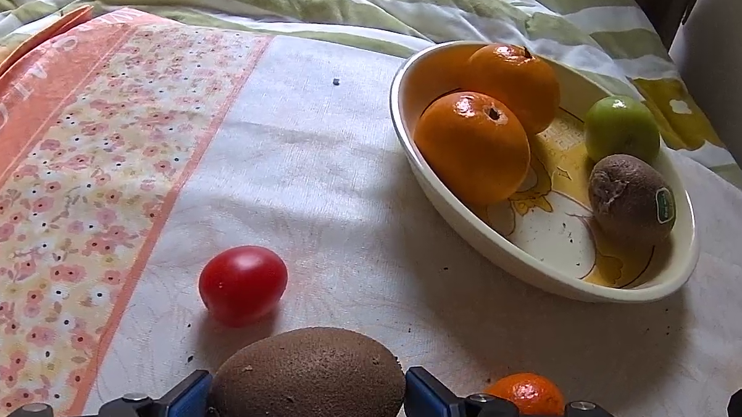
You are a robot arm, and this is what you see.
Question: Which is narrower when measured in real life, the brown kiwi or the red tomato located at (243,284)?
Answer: The red tomato

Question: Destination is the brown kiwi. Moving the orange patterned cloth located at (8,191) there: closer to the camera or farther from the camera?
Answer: Closer

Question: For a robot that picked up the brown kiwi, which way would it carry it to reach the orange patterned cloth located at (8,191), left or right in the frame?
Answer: Left

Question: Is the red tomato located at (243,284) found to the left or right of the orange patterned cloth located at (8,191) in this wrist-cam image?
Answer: Right

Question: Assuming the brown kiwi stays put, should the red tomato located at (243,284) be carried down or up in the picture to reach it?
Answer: Down

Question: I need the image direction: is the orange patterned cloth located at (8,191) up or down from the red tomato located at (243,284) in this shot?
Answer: Up

